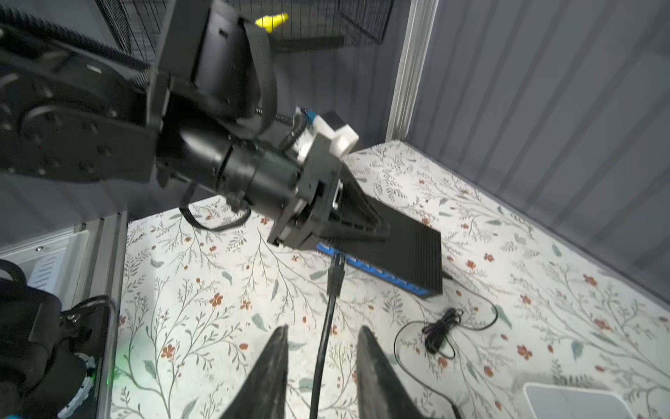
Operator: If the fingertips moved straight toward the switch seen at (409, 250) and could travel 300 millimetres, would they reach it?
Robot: Yes
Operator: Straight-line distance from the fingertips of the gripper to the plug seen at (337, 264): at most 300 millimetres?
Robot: Yes
